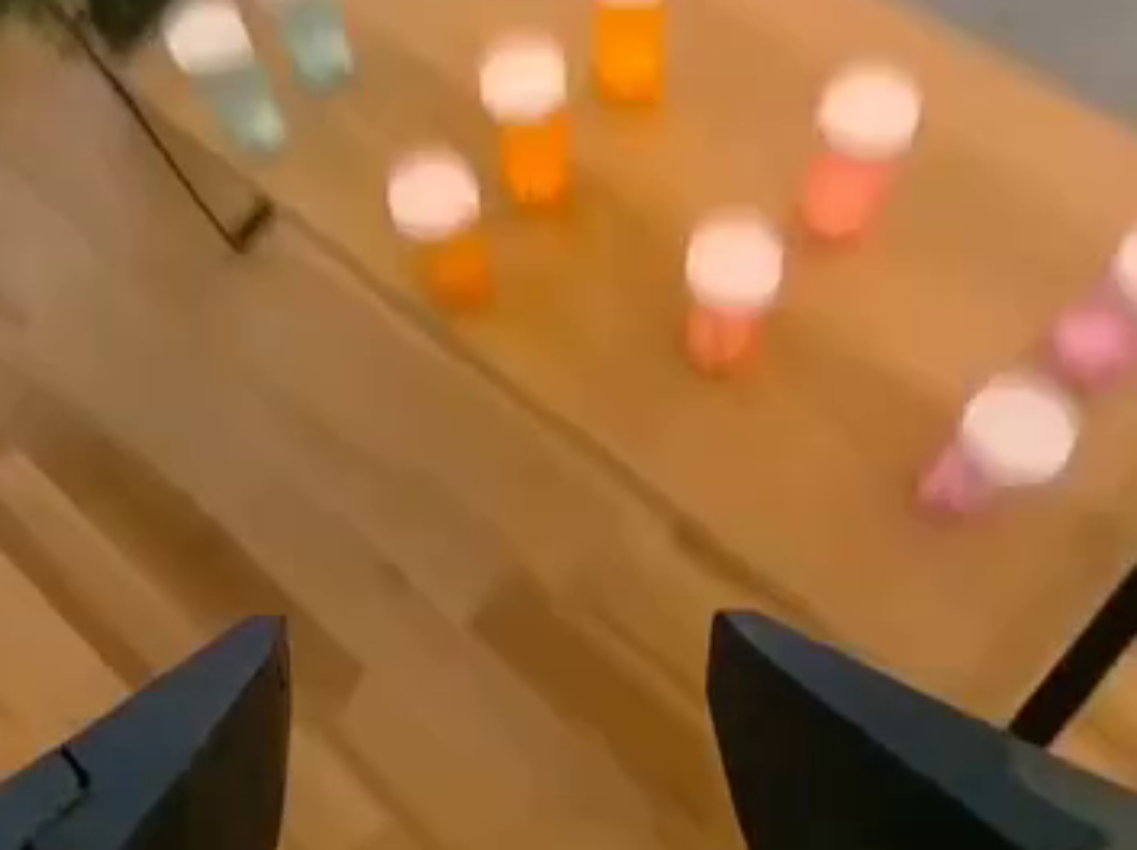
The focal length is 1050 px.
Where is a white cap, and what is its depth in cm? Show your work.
Location: (871, 104)
Endpoints: (819, 112), (919, 112)
Size in pixels = 919 - 819 = 100 px
Real size ~ 2.7 cm
Depth = focal length * real size / size in pixels = 1050 * 2.7 / 100 = 28.4 cm
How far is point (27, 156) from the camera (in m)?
0.616
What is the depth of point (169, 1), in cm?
46.5
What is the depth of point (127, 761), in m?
0.072
